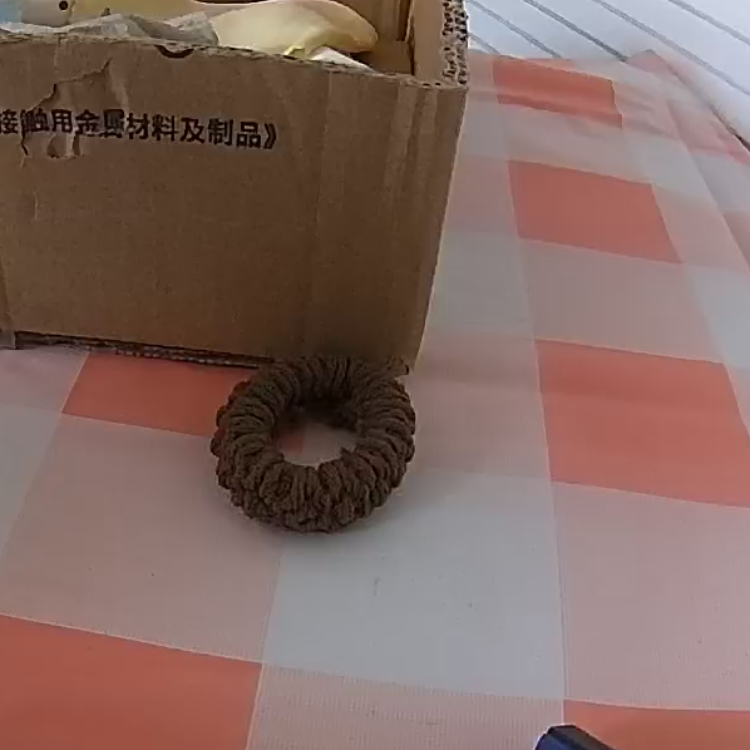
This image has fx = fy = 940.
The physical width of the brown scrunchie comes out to four centimetres.
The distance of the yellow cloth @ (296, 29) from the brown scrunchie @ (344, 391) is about seventeen centimetres.
